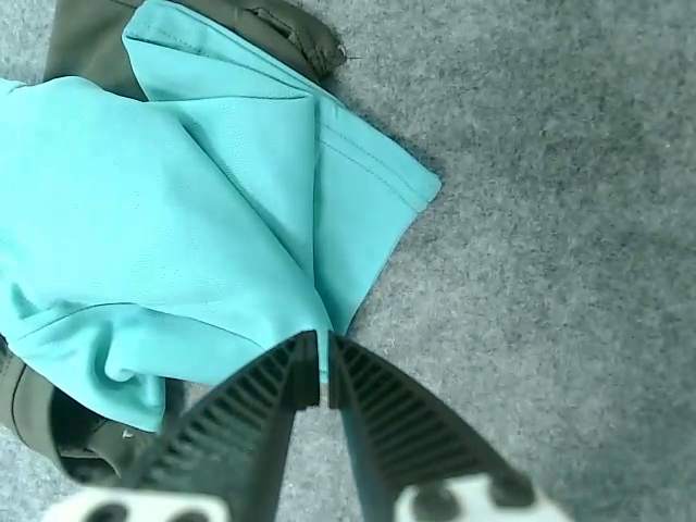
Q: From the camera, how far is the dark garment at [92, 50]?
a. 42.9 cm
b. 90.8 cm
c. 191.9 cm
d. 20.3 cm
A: d
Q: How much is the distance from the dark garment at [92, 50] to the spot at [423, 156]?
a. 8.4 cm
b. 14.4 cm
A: b
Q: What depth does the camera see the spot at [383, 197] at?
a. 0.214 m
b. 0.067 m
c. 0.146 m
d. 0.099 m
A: a
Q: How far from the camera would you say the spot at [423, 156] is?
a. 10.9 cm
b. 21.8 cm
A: b
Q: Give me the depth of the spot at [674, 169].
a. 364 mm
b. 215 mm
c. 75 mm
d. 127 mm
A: b
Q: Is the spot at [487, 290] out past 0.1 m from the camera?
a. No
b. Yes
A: b
